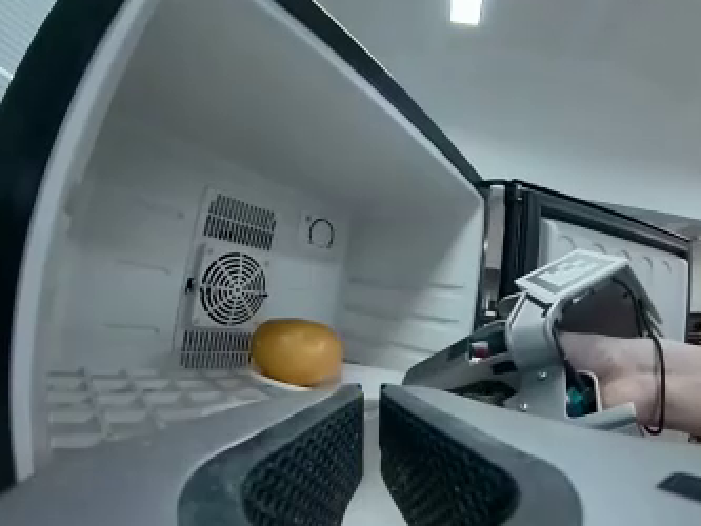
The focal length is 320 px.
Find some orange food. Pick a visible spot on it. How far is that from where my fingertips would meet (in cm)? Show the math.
Where the fingertips would meet: pixel (385, 371), depth: about 11.0 cm
Orange food: pixel (297, 350), depth: about 25.8 cm
Ahead = object depth - fingertip depth = 25.8 - 11.0 = 14.8 cm
Right of the fingertips: about -6.4 cm
Down from the fingertips: about 5.3 cm
Straight-line distance = sqrt(ahead^2 + right^2 + down^2) = sqrt(14.8^2 + (-6.4)^2 + 5.3^2) = 17.0 cm
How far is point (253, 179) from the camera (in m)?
0.343
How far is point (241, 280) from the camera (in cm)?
32.7
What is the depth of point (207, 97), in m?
0.194
